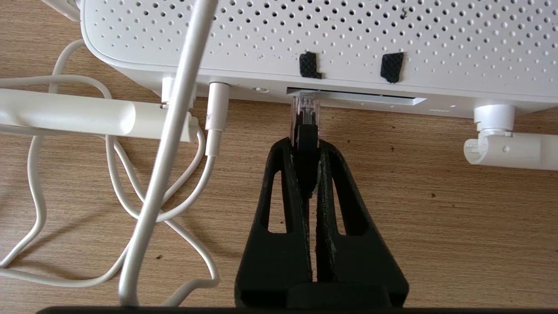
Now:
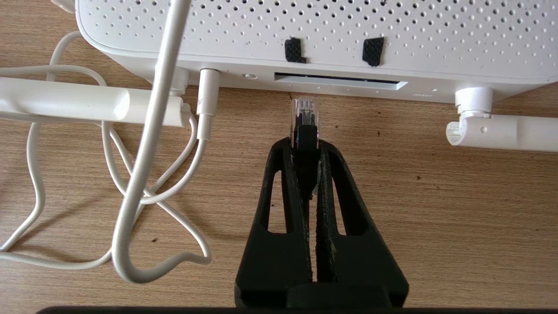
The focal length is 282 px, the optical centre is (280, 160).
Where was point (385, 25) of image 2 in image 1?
[405, 39]
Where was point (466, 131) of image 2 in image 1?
[487, 150]
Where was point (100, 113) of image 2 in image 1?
[105, 127]
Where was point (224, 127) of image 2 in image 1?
[232, 140]
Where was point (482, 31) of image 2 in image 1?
[507, 47]
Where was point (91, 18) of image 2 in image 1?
[96, 29]
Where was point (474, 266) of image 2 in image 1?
[490, 287]
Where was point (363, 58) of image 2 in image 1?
[381, 74]
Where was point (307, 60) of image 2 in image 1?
[322, 75]
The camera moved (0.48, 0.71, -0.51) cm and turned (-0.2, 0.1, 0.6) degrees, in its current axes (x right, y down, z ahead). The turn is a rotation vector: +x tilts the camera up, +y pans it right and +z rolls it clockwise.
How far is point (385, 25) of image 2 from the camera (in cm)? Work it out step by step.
Same point in image 1: (405, 39)
Lens distortion: small
With the camera's turn undone = (405, 39) rotated by (0.2, -0.1, -0.6) degrees = (403, 37)
Parallax in x = 403 - 385 = 18 px
Pixels from centre = 403 - 280 = 123 px
Depth = (focal length * move right - pixels from centre * move ahead) / parallax = (282 * 0.48 - 123 * (-0.51)) / 18 = (135.36 - (-62.73)) / 18 = 198.09 / 18 = 11.0 cm
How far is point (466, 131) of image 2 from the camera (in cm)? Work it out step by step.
Same point in image 1: (487, 150)
Lens distortion: small
With the camera's turn undone = (487, 150) rotated by (0.2, -0.1, -0.6) degrees = (486, 147)
Parallax in x = 486 - 466 = 20 px
Pixels from centre = 486 - 280 = 206 px
Depth = (focal length * move right - pixels from centre * move ahead) / parallax = (282 * 0.48 - 206 * (-0.51)) / 20 = (135.36 - (-105.06)) / 20 = 240.42 / 20 = 12.0 cm
